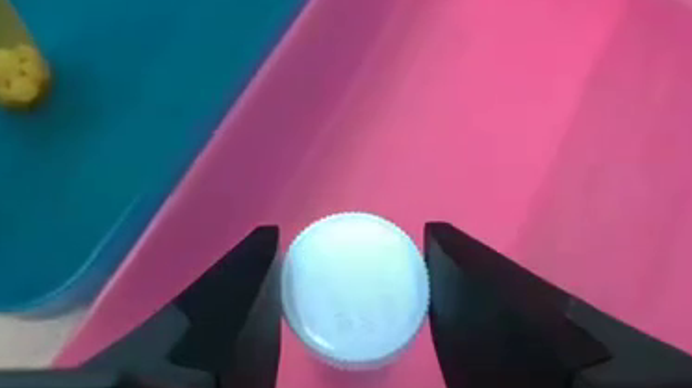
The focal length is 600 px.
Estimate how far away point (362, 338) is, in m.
0.10
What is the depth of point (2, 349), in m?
0.17
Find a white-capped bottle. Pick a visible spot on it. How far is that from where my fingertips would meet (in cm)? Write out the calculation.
Where the fingertips would meet: pixel (350, 251), depth ≈ 11.0 cm
White-capped bottle: pixel (353, 292), depth ≈ 10.0 cm
Forward = object depth - fingertip depth = 10.0 - 11.0 = -1.0 cm
Right of the fingertips ≈ 0.0 cm
Down from the fingertips ≈ 0.5 cm
Straight-line distance = sqrt(forward^2 + right^2 + down^2) = sqrt((-1.0)^2 + 0.0^2 + 0.5^2) = 1.1 cm
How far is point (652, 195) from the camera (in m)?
0.20
